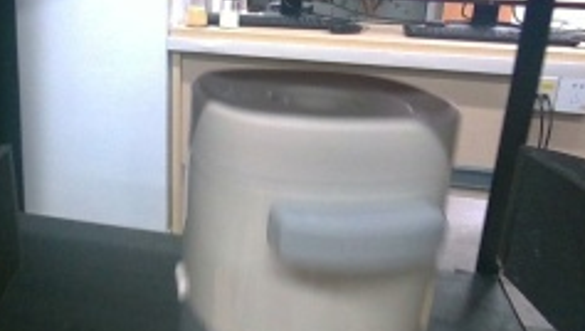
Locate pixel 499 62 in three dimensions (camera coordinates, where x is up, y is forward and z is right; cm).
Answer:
(26.5, 144.7, 52.2)

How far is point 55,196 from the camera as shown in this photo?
1726mm

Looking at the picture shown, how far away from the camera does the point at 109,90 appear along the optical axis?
1587 mm

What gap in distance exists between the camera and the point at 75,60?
5.142 feet

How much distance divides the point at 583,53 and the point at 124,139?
1294mm

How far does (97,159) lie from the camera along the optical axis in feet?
5.468

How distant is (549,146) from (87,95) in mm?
1321

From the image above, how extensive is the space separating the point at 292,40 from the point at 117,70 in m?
0.538

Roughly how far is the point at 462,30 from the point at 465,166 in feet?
1.449

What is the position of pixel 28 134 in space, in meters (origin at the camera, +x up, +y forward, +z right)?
(0.099, 1.663, -0.869)

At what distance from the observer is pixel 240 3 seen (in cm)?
164.0

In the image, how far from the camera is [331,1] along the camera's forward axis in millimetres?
1825

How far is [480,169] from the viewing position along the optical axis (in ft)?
5.141

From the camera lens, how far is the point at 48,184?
171.3 cm

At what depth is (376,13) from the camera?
71.80 inches

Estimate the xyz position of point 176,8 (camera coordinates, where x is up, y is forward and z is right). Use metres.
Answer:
(0.461, 1.524, -0.341)
